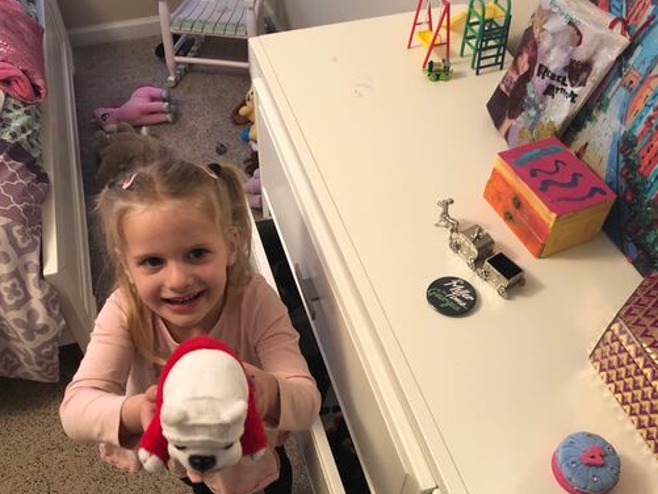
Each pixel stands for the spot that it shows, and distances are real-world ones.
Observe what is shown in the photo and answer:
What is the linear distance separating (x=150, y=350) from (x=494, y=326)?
19.1 inches

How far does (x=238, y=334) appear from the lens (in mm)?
888

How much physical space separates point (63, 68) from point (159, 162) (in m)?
1.55

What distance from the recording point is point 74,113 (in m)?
2.04

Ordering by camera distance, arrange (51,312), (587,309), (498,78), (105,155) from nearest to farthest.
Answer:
(587,309)
(498,78)
(51,312)
(105,155)

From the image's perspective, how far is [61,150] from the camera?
1.63 m

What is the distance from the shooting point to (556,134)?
2.70 feet

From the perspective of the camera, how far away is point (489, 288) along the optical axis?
28.1 inches

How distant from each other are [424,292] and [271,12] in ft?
7.12

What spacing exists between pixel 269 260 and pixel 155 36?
1.66m

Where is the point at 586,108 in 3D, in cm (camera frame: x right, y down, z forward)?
(33, -18, 80)

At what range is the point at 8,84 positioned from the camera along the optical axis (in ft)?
4.67

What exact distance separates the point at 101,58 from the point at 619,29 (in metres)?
2.18

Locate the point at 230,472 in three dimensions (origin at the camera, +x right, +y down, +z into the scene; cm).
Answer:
(-15, 34, 92)

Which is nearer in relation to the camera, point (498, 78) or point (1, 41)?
point (498, 78)

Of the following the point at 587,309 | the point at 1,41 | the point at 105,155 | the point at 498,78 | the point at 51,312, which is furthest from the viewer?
the point at 105,155

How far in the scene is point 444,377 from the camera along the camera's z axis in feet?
2.07

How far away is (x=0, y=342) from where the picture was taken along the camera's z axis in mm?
1239

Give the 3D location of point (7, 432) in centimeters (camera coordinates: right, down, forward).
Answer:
(-73, 42, 136)

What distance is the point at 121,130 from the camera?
2.06m

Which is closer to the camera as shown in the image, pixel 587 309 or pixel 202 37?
pixel 587 309

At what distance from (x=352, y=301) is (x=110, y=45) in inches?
87.1
